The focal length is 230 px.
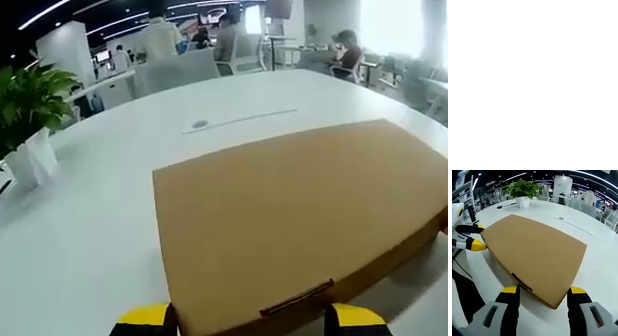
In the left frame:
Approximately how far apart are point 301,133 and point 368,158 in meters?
0.075

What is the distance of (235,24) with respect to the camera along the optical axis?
2.510 meters

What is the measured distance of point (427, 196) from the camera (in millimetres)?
133

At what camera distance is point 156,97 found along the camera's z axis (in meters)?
0.921

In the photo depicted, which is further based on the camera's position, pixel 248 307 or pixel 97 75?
pixel 97 75

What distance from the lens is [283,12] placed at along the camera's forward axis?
295.0 centimetres

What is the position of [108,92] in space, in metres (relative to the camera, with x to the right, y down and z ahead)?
(-1.526, -1.048, 2.649)

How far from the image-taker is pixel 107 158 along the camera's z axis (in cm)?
49.6

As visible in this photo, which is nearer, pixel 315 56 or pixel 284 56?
pixel 315 56

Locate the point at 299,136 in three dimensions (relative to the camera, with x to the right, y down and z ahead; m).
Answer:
(0.077, -0.034, 0.226)

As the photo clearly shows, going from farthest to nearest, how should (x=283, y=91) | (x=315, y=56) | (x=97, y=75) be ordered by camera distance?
(x=97, y=75) > (x=315, y=56) > (x=283, y=91)

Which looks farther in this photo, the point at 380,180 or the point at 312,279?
the point at 380,180

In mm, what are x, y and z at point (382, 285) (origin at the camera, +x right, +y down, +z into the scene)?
(154, 109, 161)

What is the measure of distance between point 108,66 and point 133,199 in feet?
18.354

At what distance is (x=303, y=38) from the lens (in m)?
5.387

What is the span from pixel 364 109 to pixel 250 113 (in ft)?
1.072

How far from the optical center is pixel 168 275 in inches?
4.58

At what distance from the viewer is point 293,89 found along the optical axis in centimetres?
75.1

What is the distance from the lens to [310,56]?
299.1 cm

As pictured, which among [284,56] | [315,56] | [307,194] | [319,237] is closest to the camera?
[319,237]

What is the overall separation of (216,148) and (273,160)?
9.66 inches

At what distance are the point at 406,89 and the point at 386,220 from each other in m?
2.353

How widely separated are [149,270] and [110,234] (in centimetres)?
9.6
